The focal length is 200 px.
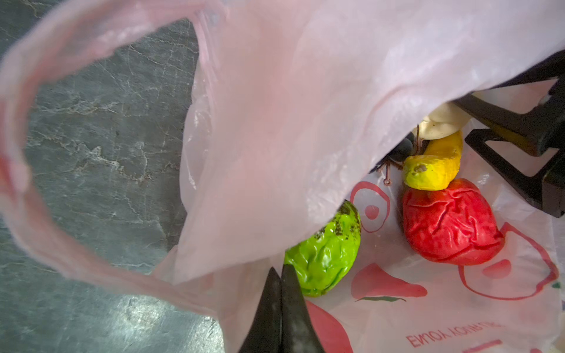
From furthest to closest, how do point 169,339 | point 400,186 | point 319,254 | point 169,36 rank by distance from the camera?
point 400,186 → point 169,36 → point 169,339 → point 319,254

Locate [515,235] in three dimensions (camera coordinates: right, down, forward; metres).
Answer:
(0.195, 0.054, 0.165)

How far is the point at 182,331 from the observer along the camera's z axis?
0.13 metres

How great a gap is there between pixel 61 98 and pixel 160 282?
133 mm

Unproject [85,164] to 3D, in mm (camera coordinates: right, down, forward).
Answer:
(-131, -2, 131)

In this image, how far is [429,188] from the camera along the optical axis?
0.535 feet

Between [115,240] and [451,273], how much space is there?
254mm

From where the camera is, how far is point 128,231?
133 millimetres

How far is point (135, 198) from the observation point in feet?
0.45

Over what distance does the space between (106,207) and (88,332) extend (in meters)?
0.07

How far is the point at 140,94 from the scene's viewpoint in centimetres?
14.7

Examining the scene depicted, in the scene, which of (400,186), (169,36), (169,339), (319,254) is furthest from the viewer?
(400,186)

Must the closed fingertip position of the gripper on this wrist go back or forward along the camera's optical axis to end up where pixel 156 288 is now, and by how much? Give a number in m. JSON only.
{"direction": "forward", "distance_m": 0.039}

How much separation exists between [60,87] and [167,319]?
0.534ft

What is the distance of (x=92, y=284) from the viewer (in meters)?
0.12

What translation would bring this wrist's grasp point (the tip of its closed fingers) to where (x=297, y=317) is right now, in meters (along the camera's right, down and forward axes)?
(0.005, -0.010, -0.036)

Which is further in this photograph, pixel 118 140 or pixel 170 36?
pixel 170 36

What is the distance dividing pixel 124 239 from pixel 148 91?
0.328 ft

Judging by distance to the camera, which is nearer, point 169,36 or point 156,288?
point 156,288

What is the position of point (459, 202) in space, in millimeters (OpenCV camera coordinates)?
(144, 27, 161)

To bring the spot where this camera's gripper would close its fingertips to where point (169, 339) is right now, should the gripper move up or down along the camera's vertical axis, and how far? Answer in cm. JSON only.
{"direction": "down", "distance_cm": 5.6}

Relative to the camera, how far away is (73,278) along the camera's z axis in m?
0.12

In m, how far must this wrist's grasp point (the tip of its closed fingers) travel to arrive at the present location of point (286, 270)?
0.02

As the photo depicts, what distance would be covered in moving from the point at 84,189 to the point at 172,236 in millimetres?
61

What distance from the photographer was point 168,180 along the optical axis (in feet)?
0.48

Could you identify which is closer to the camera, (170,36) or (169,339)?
(169,339)

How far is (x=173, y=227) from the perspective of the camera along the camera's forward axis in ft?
0.47
